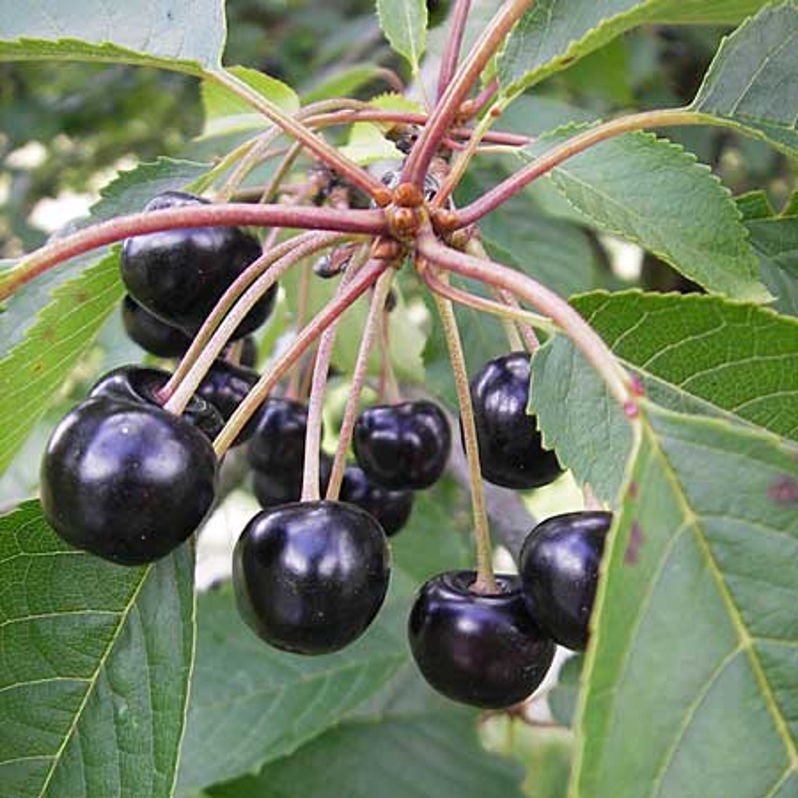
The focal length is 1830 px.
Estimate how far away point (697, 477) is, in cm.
17.9
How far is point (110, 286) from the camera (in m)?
0.239
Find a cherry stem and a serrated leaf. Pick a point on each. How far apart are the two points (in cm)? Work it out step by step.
Cherry stem: pixel (469, 445), depth ≈ 22.6 cm
Serrated leaf: pixel (660, 208), depth ≈ 23.1 cm
Difference across the image ≈ 3.8 cm
Depth difference = 23.1 - 22.6 = 0.5 cm
Distance = √(difference across the image² + depth difference²) = √(3.8² + 0.5²) = 3.8 cm
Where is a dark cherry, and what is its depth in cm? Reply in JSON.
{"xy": [126, 479], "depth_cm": 19.7}
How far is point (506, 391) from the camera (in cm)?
22.8
